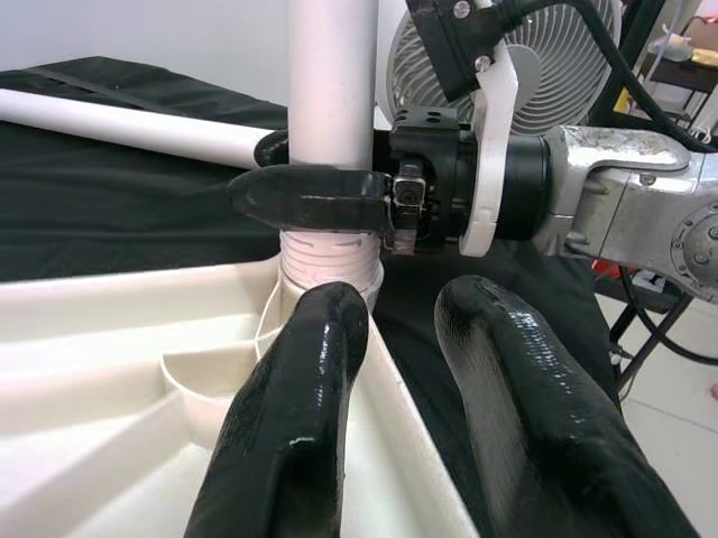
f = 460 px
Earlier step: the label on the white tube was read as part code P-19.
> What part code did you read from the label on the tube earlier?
The part code read earlier was P-19.
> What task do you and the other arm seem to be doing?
It looks like a white tube is being fitted into the corner of a white plastic piece.
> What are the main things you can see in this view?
White tubes, white molded plastic piece, black cloth, robot arm, fan, black gripper fingers
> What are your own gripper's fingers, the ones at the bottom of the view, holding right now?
Nothing; they are open and empty
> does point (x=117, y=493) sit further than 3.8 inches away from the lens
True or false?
true
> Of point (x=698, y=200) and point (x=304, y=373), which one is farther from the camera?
point (x=698, y=200)
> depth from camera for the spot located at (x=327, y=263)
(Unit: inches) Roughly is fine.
8
